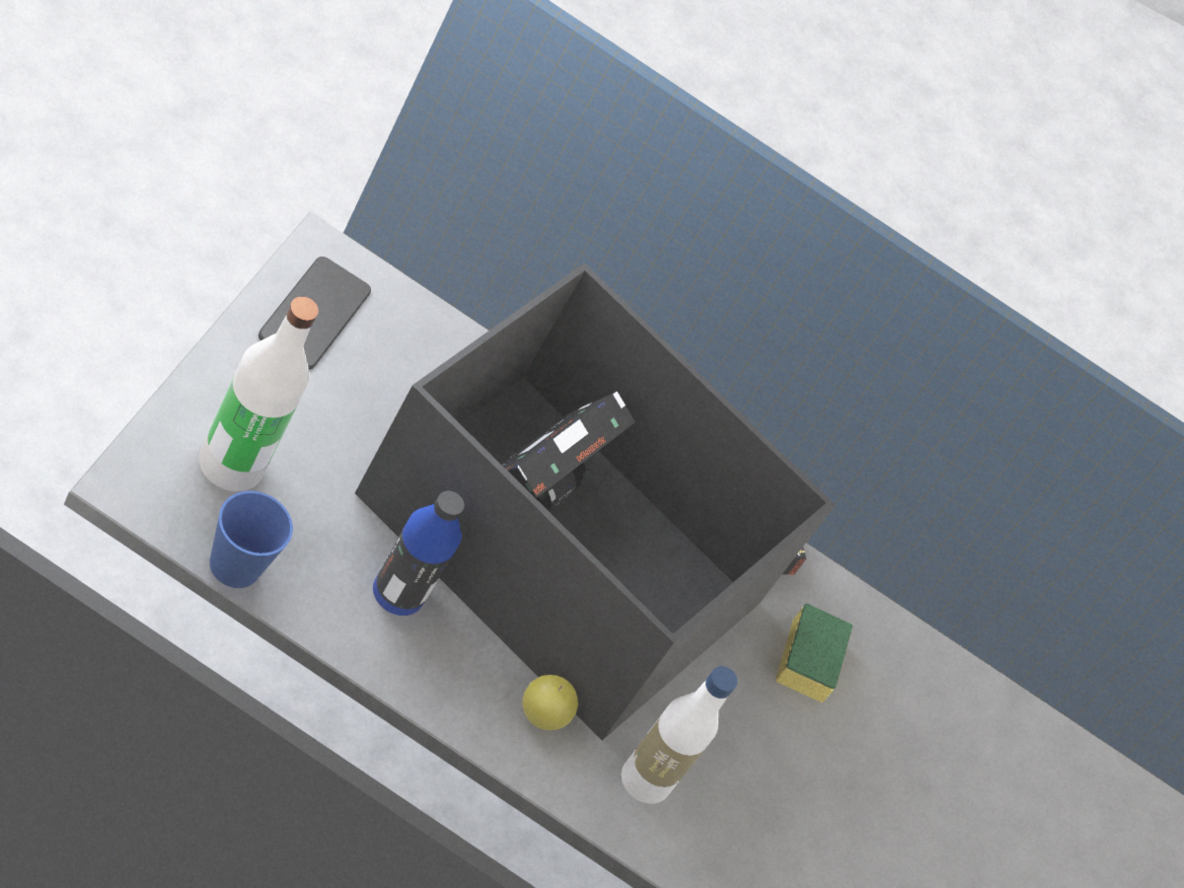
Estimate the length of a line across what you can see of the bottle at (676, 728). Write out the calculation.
Physical span ≈ 5.9 cm
Endpoints: (660, 716), (703, 750)
Apparent span = √((703 − 660)² + (750 − 716)²) = 55 px
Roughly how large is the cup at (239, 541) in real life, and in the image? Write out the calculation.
Physical span ≈ 10.6 cm
Endpoints: (213, 573), (276, 499)
Apparent span = √((276 − 213)² + (573 − 499)²) = 97 px
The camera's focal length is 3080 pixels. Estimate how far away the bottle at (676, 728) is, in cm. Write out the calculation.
Distance = focal length × physical span / apparent span = 3080 × 5.9 / 55 = 330.4 cm
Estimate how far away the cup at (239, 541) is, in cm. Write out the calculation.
Distance = focal length × physical span / apparent span = 3080 × 10.6 / 97 = 336.6 cm
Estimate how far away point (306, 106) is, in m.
5.057
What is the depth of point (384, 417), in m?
3.578
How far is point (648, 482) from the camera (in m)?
3.629
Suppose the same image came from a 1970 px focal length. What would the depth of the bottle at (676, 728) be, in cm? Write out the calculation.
Distance = focal length × physical span / apparent span = 1970 × 5.9 / 55 = 211.3 cm
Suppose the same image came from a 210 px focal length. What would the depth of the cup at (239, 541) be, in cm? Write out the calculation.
Distance = focal length × physical span / apparent span = 210 × 10.6 / 97 = 22.9 cm
